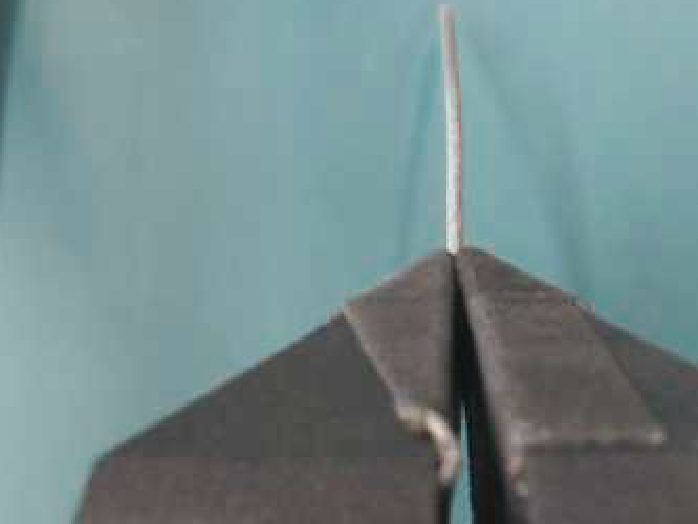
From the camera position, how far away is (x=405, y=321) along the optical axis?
0.116 m

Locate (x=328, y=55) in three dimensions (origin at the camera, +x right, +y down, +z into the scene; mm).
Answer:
(-3, -32, 214)

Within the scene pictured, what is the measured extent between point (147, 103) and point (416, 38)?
0.043 m

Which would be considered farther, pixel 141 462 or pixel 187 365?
pixel 187 365

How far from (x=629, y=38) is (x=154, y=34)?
0.075 metres

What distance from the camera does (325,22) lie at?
0.216 metres

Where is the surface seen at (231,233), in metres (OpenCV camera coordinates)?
(-0.018, -0.004, 0.207)

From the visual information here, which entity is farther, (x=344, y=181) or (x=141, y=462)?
(x=344, y=181)

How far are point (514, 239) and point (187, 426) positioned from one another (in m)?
0.122

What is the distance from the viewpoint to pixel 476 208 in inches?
8.14

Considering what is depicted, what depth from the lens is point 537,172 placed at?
20.8 cm

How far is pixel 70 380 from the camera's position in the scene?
7.95 inches

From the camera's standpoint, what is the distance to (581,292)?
20.3 centimetres

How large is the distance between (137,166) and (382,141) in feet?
0.124

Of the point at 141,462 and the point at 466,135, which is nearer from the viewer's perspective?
the point at 141,462

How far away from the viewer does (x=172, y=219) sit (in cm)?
20.8

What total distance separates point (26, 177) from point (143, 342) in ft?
0.106

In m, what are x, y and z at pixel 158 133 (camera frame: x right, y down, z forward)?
(-0.029, -0.020, 0.212)

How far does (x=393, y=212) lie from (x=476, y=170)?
0.57 inches

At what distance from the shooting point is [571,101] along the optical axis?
21.1cm

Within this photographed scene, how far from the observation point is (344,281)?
8.05 inches
